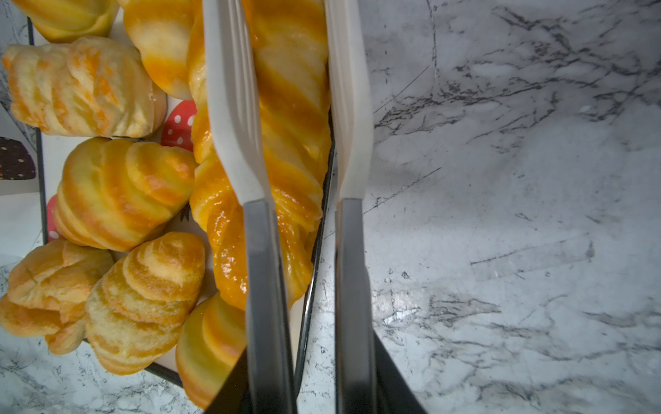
Please tell me the depth of the strawberry-print tray near x=44, y=156 as seen from the camera. Use a full sentence.
From the look of it, the strawberry-print tray near x=44, y=156 is 20.3 cm from the camera.
Estimate how far the strawberry-print tray near x=44, y=156 lies from the long loaf near x=288, y=103 in the physical scene. Reply in plain English.
Straight-line distance, the long loaf near x=288, y=103 to the strawberry-print tray near x=44, y=156: 25.7 cm.
Give me the range from the camera to the surface at x=155, y=392. Use a full sentence.
The distance between the lens and the surface at x=155, y=392 is 23.6 cm.
Let me check the distance from the surface at x=165, y=186 to the surface at x=429, y=341. Reply in plain English.
Straight-line distance, the surface at x=165, y=186 to the surface at x=429, y=341: 20.2 cm.
Which one is farther, camera-wise: the surface at x=526, y=117 or the surface at x=165, y=186? Use a full sentence.
Seen from the camera, of the surface at x=526, y=117 and the surface at x=165, y=186 the further one is the surface at x=165, y=186.
So is the long loaf near x=288, y=103 further from the camera than 20 cm, would you say? Reply YES or NO.
NO.
So is the surface at x=565, y=53 further from the camera than 20 cm, would you say? Reply YES or NO.
NO.
Which one is less deep in the scene, the surface at x=429, y=341 or the surface at x=568, y=29? Use a full sentence.
Of the surface at x=429, y=341 and the surface at x=568, y=29, nearest the camera position is the surface at x=568, y=29.
